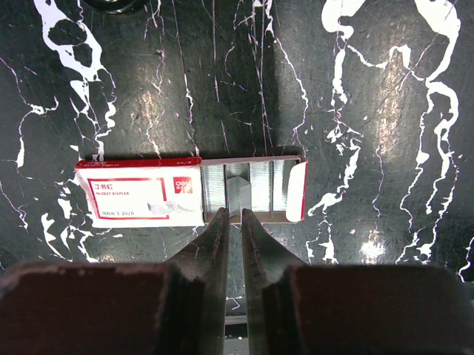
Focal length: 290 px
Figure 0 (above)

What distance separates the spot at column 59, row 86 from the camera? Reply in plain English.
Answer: 14.6 centimeters.
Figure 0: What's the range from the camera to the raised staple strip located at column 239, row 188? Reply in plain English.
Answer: Looks like 16.8 centimeters.
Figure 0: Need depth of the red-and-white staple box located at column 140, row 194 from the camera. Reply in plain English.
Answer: I'd say 16.1 centimeters.
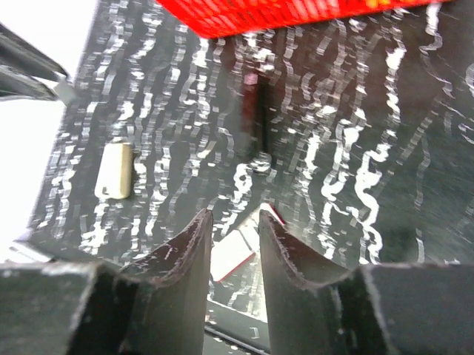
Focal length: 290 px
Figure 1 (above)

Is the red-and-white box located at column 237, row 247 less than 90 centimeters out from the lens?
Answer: yes
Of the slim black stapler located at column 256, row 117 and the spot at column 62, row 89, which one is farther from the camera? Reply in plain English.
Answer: The slim black stapler located at column 256, row 117, I'd say.
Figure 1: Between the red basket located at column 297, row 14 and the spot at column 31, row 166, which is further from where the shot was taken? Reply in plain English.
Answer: The spot at column 31, row 166 lies farther out.
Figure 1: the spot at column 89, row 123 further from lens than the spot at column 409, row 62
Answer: yes
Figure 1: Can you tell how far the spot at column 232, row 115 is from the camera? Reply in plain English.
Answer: About 46.5 centimeters from the camera.
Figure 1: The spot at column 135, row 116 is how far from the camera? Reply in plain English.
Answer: It's roughly 57.9 centimeters from the lens.
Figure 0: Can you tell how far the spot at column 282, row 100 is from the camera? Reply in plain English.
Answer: I'd estimate 14.9 centimeters.
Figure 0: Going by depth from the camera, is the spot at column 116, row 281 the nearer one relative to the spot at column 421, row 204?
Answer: yes
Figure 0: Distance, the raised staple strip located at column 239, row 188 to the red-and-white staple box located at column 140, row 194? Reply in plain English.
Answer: approx 5.5 centimeters
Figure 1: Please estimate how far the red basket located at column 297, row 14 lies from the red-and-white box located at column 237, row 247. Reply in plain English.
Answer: It's about 34.4 centimeters.
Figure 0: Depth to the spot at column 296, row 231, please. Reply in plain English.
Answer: 18.6 centimeters, roughly.
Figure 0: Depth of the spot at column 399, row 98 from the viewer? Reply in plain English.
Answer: Estimated at 14.9 centimeters.
